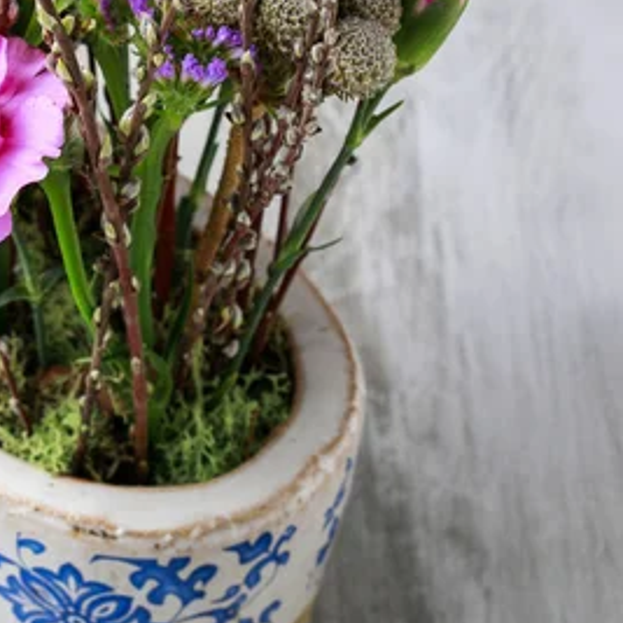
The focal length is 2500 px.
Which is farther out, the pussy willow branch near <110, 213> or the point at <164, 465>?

It would be the point at <164, 465>.

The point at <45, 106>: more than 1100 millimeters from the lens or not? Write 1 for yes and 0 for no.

0

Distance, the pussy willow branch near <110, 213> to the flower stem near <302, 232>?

Roughly 8.1 centimeters.

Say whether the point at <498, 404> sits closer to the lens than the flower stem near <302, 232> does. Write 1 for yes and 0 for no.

0

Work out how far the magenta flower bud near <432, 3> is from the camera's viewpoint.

Around 57.8 centimeters.

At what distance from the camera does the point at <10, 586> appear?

I'd estimate 66.0 centimeters.

